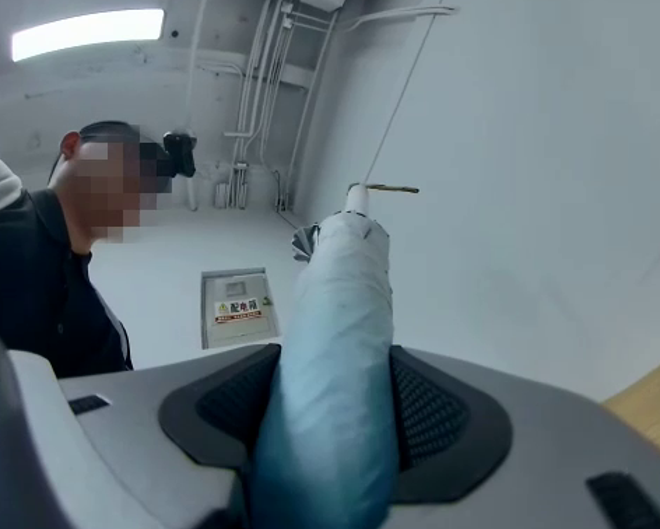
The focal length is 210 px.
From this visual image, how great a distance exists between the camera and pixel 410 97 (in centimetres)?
81.2

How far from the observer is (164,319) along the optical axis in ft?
3.545

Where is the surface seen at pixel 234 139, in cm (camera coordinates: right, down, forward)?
(-85.2, -108.2, 158.3)

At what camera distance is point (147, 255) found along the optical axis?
131.4 cm

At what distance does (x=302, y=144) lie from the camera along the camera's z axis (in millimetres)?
1748

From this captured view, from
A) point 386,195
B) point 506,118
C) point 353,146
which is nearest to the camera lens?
point 506,118

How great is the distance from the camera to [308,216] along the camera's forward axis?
6.493ft

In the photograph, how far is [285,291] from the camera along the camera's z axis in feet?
4.919

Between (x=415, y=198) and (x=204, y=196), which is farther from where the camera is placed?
(x=204, y=196)

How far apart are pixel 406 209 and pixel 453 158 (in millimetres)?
323

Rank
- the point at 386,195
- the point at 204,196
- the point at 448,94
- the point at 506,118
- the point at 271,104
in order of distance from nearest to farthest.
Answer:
the point at 506,118 < the point at 448,94 < the point at 386,195 < the point at 271,104 < the point at 204,196

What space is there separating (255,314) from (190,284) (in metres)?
0.488

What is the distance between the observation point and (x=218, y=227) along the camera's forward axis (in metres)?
1.726

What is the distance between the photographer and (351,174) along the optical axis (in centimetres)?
131.3

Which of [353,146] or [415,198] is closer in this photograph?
[415,198]

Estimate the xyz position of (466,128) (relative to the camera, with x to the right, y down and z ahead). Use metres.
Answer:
(0.521, -0.511, 0.621)

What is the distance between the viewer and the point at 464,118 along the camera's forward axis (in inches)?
24.16

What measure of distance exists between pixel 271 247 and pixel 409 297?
3.931 ft

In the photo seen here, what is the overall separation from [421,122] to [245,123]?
4.673ft

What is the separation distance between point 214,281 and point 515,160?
1740 mm

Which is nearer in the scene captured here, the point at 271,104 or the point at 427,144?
the point at 427,144

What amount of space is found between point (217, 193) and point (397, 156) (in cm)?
164.1

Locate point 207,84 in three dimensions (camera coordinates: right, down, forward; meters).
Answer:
(-0.989, -1.397, 1.201)
